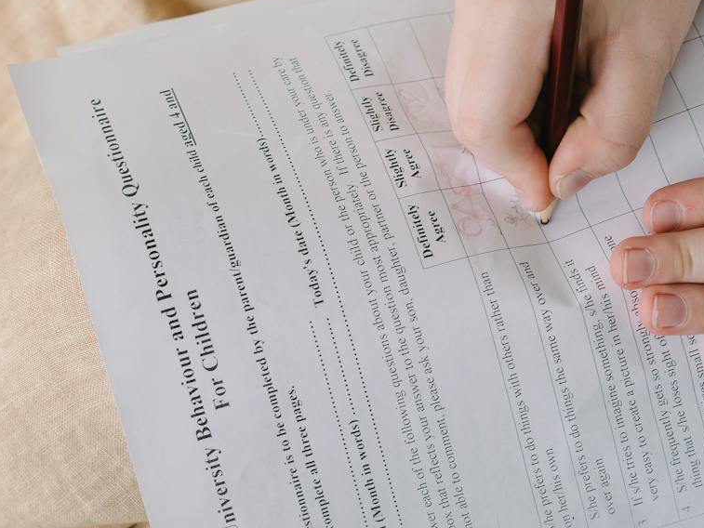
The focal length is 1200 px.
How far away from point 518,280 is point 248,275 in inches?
4.1

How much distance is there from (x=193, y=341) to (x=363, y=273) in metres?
0.07

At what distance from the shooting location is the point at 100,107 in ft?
1.57

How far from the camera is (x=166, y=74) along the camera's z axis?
19.5 inches

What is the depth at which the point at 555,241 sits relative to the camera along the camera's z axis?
49cm

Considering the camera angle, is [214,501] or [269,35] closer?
[214,501]

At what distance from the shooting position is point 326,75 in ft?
1.66

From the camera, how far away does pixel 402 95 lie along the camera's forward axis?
0.51 m

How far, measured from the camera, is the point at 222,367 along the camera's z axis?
44 centimetres

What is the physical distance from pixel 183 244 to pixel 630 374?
0.18 meters

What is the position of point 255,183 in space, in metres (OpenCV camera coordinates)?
(-0.04, -0.03, 0.47)

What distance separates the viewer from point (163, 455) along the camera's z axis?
0.43m

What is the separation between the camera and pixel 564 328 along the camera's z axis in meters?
0.47

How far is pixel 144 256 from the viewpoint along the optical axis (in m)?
0.45

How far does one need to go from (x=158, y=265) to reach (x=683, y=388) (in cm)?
21

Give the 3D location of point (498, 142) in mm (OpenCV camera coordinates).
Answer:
(56, -46, 473)

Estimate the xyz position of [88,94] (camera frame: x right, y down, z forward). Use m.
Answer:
(-0.11, -0.07, 0.48)

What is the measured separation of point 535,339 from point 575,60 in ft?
0.35
